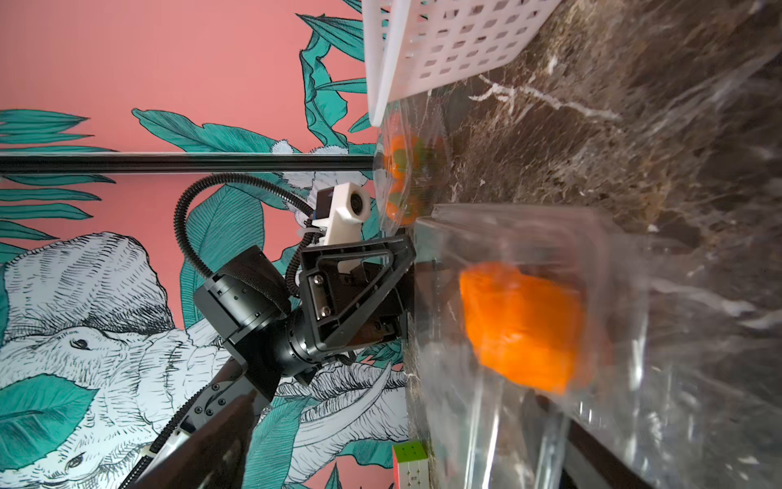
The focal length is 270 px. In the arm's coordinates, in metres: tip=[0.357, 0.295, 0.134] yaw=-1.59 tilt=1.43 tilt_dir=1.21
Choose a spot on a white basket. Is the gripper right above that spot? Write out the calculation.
White basket: at (441, 41)
Where the gripper would land: (679, 381)
Offset right in the picture ≈ -0.067 m
Offset up in the picture ≈ 0.149 m
Picture right, in the arm's axes = (cos(yaw), sin(yaw)) = (cos(-1.59), sin(-1.59)) = (-0.019, -1.000)
Picture up, in the arm's axes = (-sin(yaw), cos(yaw)) = (1.000, -0.019)
Move = offset right · picture right + offset up · picture up = -0.067 · (-0.019, -1.000) + 0.149 · (1.000, -0.019) = (0.150, 0.064) m
Goal = tip + move = (0.357, 0.295) + (0.150, 0.064) = (0.507, 0.359) m
Length of the move = √(0.150² + 0.064²) = 0.163 m
Lined up (within 0.02 m)? 0.163 ≥ 0.02, so no
